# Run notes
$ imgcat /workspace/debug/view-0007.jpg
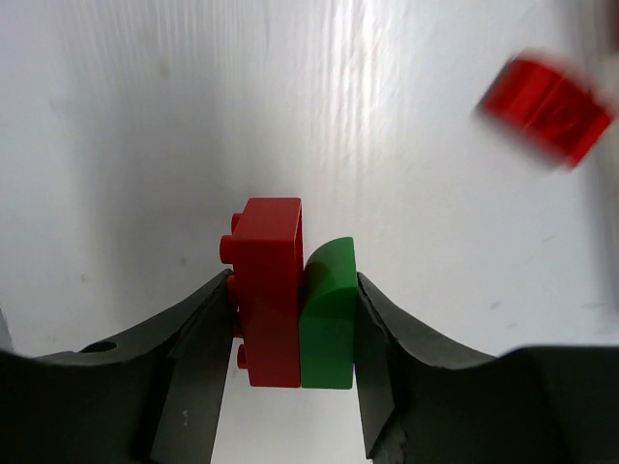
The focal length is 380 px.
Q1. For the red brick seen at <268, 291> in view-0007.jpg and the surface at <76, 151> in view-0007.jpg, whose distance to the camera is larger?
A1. surface at <76, 151> in view-0007.jpg

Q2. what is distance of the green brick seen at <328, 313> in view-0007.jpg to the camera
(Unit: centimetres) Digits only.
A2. 12.2

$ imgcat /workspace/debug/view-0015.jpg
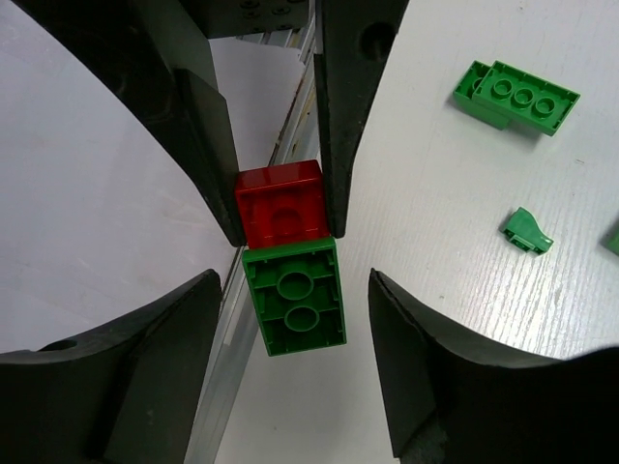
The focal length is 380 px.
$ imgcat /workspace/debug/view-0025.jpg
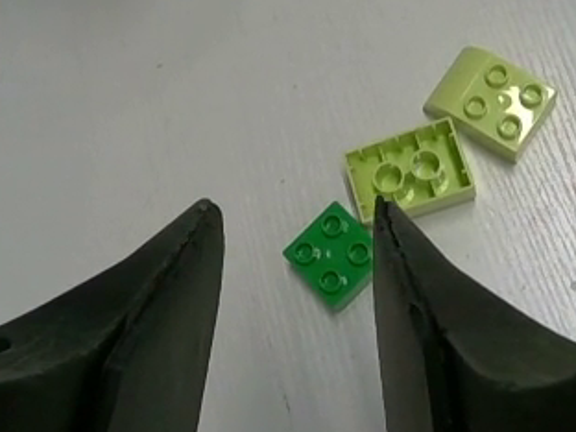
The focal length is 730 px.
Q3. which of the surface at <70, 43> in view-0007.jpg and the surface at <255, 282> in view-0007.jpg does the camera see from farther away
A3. surface at <70, 43> in view-0007.jpg

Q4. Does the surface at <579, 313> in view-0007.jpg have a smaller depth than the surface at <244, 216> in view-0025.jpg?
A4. Yes.

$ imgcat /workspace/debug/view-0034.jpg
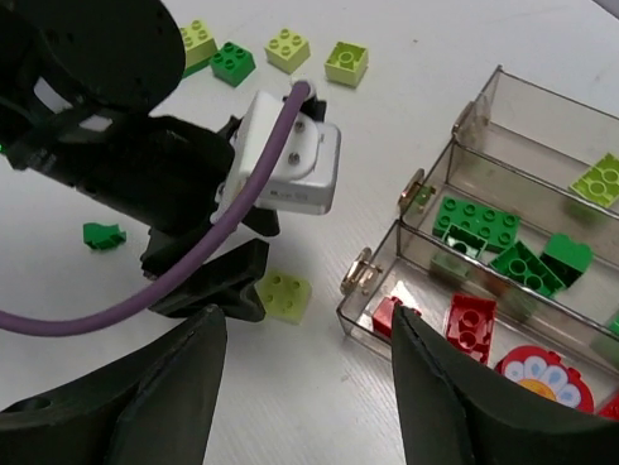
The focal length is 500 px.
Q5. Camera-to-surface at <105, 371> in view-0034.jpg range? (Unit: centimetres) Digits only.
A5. 9.5

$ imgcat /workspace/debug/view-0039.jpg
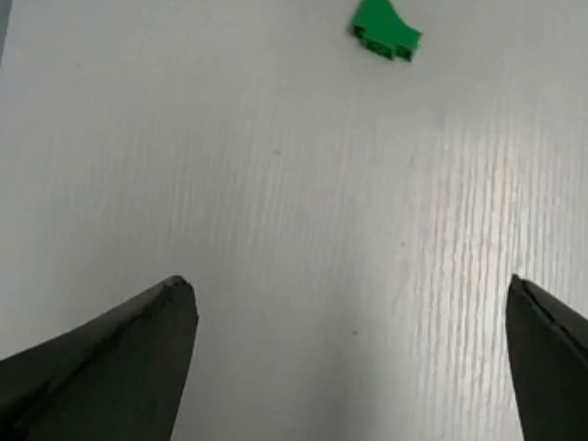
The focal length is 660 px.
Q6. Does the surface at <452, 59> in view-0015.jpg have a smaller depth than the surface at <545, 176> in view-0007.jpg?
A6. No.

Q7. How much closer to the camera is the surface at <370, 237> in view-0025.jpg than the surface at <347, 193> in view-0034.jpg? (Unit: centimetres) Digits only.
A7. 13.7

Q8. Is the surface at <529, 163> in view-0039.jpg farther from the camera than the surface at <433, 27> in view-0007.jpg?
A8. Yes.

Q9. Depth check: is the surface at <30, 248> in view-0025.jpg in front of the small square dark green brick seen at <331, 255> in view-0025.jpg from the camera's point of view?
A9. No.

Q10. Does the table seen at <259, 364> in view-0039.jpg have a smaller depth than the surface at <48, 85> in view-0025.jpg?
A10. Yes.

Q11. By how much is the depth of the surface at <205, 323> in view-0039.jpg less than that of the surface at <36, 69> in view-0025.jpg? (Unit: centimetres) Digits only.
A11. 7.6

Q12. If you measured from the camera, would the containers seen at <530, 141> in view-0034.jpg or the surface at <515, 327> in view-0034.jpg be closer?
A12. surface at <515, 327> in view-0034.jpg

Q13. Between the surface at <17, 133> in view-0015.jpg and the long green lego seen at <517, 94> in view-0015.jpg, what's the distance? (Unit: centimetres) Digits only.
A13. 53.9

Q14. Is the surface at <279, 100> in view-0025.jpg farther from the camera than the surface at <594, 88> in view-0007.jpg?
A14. Yes.

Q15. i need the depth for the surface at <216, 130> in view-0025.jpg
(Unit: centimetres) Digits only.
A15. 34.4

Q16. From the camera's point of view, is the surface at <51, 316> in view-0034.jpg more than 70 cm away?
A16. No.

